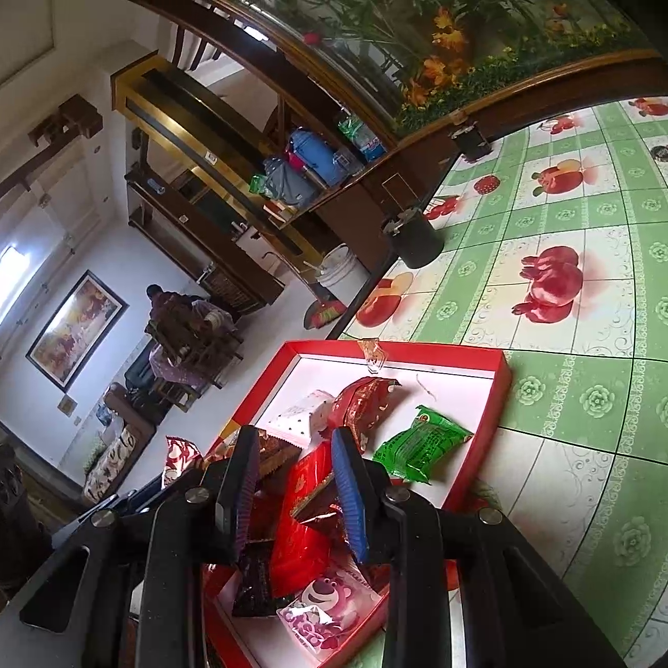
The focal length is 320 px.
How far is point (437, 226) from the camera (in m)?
0.374
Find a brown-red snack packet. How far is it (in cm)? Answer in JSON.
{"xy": [358, 406], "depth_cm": 21.6}
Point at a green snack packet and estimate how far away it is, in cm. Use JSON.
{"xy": [410, 454], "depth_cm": 16.7}
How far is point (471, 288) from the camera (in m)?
0.252
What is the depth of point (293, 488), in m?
0.213
